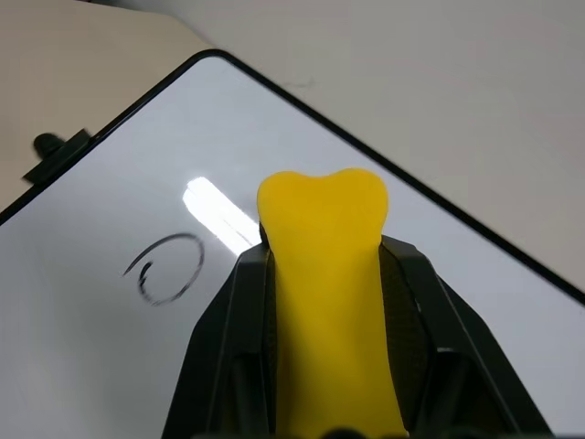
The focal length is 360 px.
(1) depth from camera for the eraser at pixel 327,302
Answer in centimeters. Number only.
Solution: 8.7
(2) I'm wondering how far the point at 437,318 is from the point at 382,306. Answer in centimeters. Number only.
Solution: 2.4
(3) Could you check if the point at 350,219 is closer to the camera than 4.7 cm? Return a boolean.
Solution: false
